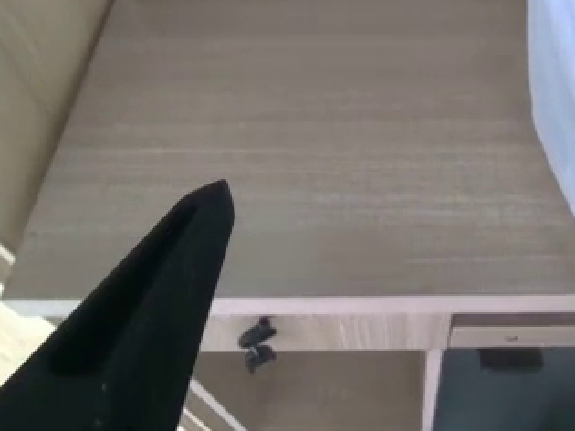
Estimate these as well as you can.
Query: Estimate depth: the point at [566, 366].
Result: 40.9 inches
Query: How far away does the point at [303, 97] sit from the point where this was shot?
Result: 20.7 inches
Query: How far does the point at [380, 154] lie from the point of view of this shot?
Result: 18.9 inches
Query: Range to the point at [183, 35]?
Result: 23.3 inches
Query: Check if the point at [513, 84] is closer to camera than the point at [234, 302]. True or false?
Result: false
